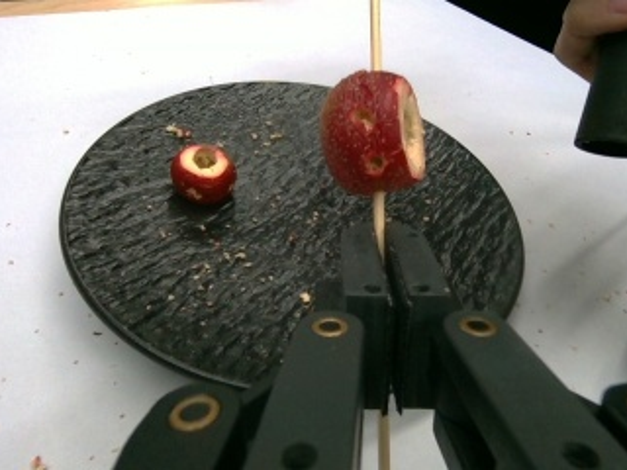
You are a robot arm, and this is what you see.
the point at x=561, y=85 z distance from camera (mm): 392
closest to lens, the point at x=408, y=392 or the point at x=63, y=20: point at x=408, y=392
distance from camera to the round black slate plate located at x=165, y=275 (mm): 168
